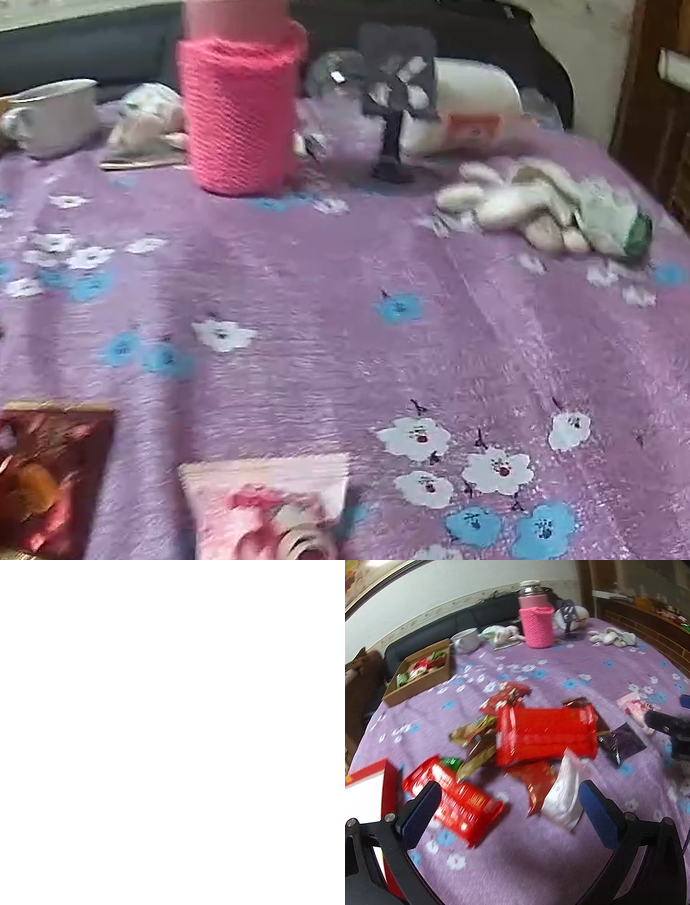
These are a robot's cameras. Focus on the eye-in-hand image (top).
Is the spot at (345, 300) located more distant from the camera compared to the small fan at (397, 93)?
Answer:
No
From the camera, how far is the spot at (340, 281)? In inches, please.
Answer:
Maybe 12.1 inches.
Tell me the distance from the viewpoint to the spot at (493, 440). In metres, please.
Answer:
Approximately 0.213 metres.
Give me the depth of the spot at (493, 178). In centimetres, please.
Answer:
Its depth is about 41.2 centimetres.
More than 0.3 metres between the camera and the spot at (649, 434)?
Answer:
No
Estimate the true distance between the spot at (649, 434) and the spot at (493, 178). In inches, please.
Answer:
Around 9.6 inches.
